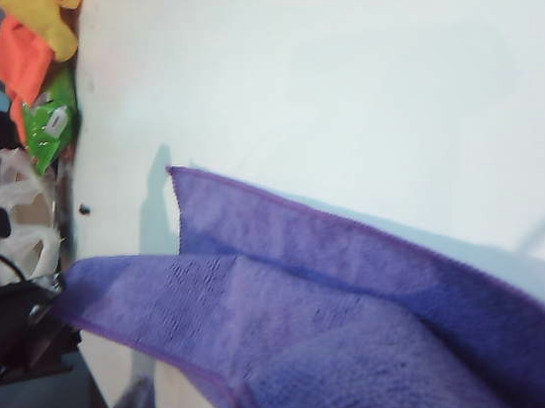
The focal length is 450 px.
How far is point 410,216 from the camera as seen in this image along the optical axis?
161 mm

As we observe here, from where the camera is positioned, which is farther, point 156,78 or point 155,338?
point 156,78

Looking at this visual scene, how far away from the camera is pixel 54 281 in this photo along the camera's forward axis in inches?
10.23

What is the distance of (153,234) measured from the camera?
410 millimetres

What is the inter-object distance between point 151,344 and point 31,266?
612mm

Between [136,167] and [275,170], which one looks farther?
[136,167]

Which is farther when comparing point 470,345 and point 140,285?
point 140,285

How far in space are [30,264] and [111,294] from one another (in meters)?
0.57

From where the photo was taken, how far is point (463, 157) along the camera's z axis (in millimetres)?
143

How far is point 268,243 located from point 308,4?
0.12m

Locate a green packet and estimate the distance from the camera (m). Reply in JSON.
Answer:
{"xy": [52, 121], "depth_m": 0.669}

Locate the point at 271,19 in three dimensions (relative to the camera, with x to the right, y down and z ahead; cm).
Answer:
(0.0, -9.7, 23.5)

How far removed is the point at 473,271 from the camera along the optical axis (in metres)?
0.14

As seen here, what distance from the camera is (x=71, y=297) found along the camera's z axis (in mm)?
276

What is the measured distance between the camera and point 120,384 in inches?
20.36

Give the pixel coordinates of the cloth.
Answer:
[354,333]

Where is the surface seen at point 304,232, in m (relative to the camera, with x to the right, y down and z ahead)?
(0.015, 0.013, 0.209)

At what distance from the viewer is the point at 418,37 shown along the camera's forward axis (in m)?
0.16

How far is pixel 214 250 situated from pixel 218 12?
15.2 cm
